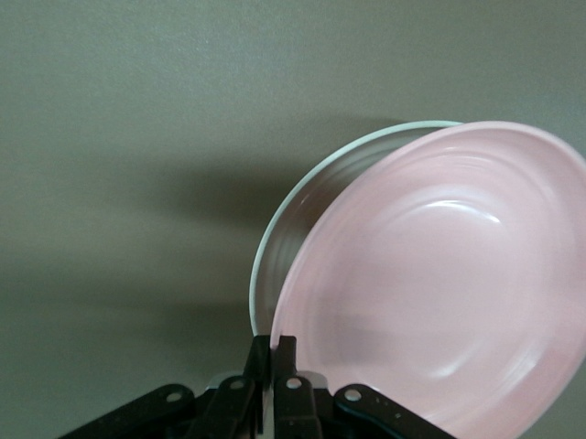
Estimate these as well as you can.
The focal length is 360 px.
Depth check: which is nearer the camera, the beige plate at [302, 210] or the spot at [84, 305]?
the beige plate at [302, 210]
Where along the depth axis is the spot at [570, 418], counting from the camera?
11.0in
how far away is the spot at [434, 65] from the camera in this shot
7.8in
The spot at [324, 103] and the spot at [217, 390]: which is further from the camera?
the spot at [324, 103]
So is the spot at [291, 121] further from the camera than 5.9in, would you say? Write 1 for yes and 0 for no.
1
